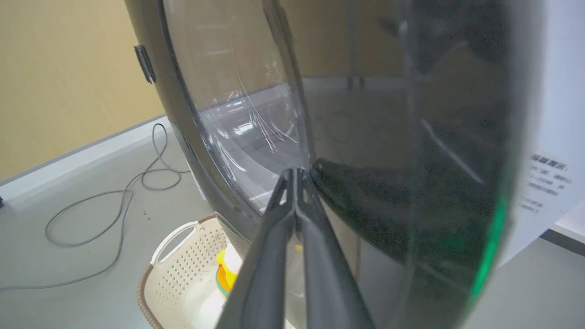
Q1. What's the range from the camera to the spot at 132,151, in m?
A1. 0.977 m

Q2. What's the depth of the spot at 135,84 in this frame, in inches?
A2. 36.0 in

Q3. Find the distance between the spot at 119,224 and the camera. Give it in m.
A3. 0.689 m

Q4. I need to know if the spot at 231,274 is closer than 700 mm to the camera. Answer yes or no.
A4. yes

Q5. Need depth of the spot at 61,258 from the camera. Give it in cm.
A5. 60.1 cm

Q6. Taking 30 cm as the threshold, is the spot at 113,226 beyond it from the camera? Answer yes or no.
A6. yes

